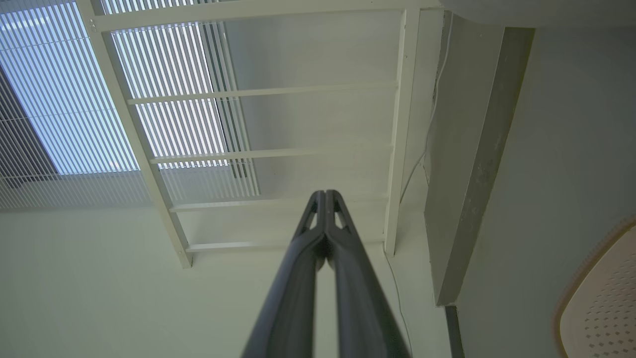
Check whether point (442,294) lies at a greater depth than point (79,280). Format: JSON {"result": false}
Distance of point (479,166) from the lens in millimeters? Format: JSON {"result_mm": 641}
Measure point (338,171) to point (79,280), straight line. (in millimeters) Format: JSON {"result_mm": 1257}
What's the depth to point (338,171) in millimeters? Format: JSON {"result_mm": 1045}
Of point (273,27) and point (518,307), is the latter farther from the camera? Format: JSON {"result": false}
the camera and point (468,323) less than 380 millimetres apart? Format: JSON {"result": false}
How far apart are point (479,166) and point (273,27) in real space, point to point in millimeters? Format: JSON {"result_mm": 783}
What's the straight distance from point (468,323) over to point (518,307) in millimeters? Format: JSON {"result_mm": 298}
